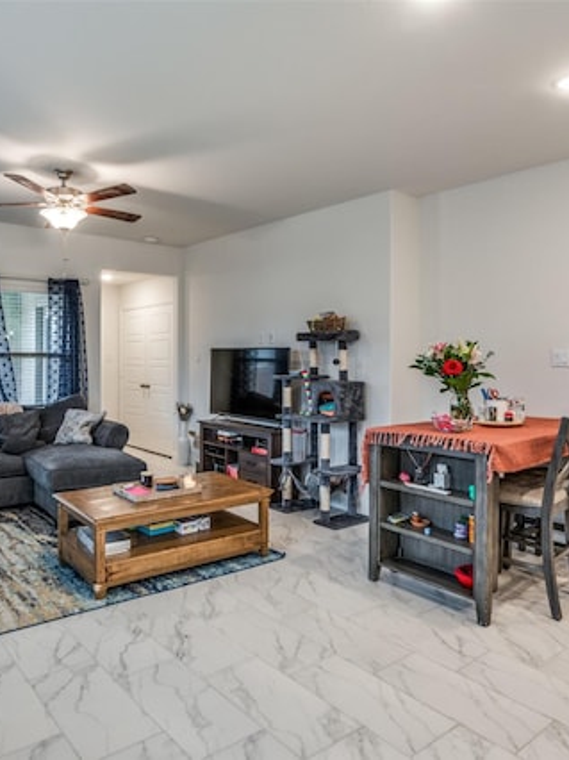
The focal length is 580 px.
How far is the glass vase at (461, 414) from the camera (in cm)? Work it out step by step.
Edge pixels: (461, 393), (461, 432)
Actual size ~ 21.2 cm
Size in the image = 432 - 393 = 39 px
Distance = focal length * actual size / size in the image = 580 * 21.2 / 39 = 315.3 cm
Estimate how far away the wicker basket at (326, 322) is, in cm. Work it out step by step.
Edge pixels: (306, 323), (346, 320)
Actual size ~ 34.2 cm
Size in the image = sqrt((346 - 306)**2 + (323 - 320)**2) = 40 px
Distance = focal length * actual size / size in the image = 580 * 34.2 / 40 = 495.9 cm
